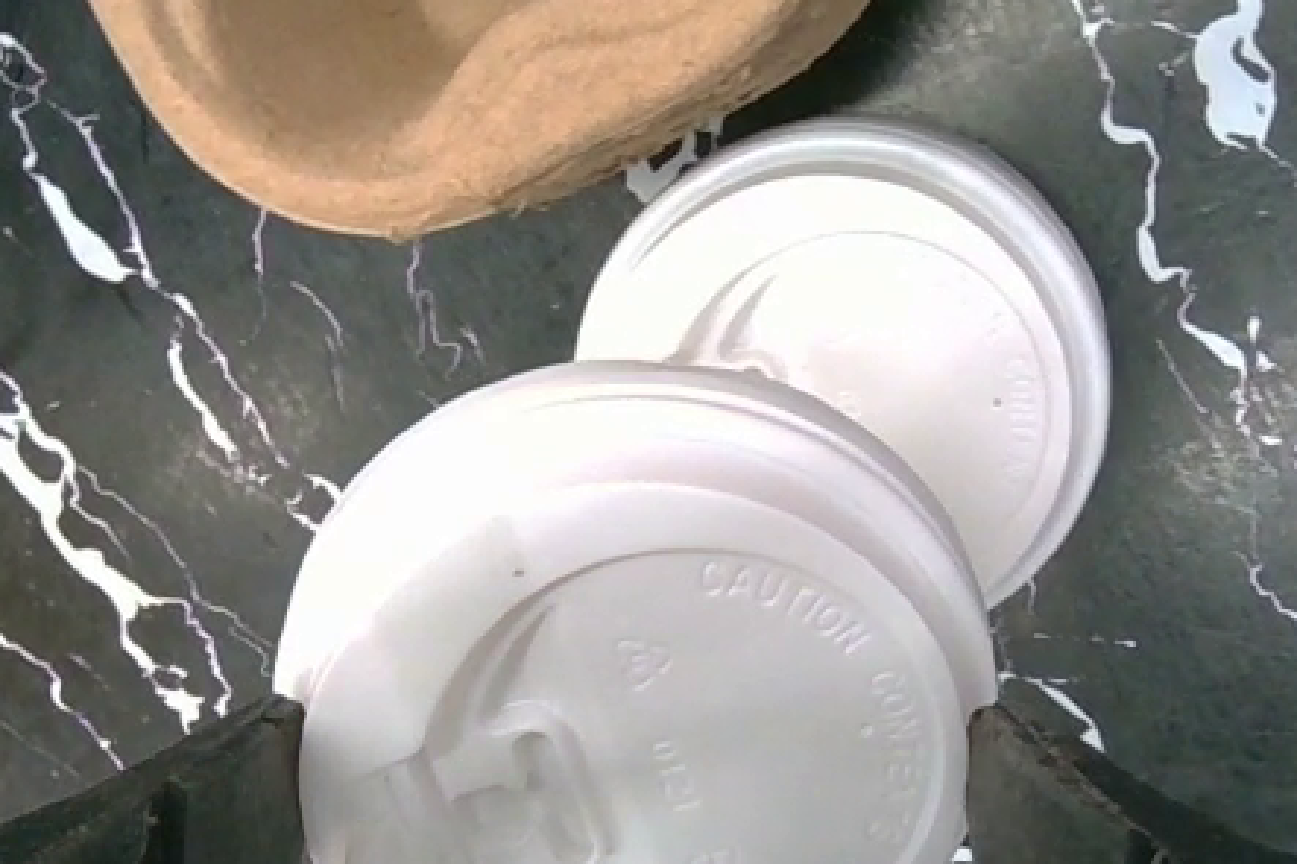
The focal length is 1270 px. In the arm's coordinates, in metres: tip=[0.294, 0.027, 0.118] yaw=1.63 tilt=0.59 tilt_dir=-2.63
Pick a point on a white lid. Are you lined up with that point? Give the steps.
White lid: pixel (645, 707)
Spot straight below the gripper: (632, 725)
Error right in the image: about 0.003 m
Error up in the image: about 0.005 m
Image right, in the arm's axes = (cos(yaw), sin(yaw)) = (cos(1.63), sin(1.63)) = (-0.059, 0.998)
Image up, in the arm's axes = (-sin(yaw), cos(yaw)) = (-0.998, -0.059)
Move = error right * image right + error up * image up = 0.003 * (-0.059, 0.998) + 0.005 * (-0.998, -0.059) = (-0.005, 0.003) m
Target = tip + move = (0.294, 0.027) + (-0.005, 0.003) = (0.289, 0.030) m
Length of the move = sqrt((-0.005)^2 + 0.003^2) = 0.006 m
Lined up (within 0.02 m)? 0.006 < 0.02, so yes
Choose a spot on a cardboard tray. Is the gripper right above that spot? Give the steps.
Cardboard tray: pixel (452, 4)
Spot straight below the gripper: (632, 725)
Error right in the image: about -0.048 m
Error up in the image: about 0.083 m
Image right, in the arm's axes = (cos(yaw), sin(yaw)) = (cos(1.63), sin(1.63)) = (-0.059, 0.998)
Image up, in the arm's axes = (-sin(yaw), cos(yaw)) = (-0.998, -0.059)
Move = error right * image right + error up * image up = -0.048 * (-0.059, 0.998) + 0.083 * (-0.998, -0.059) = (-0.080, -0.053) m
Target = tip + move = (0.294, 0.027) + (-0.080, -0.053) = (0.214, -0.026) m
Length of the move = sqrt((-0.080)^2 + (-0.053)^2) = 0.096 m
Lined up (within 0.02 m)? 0.096 >= 0.02, so no
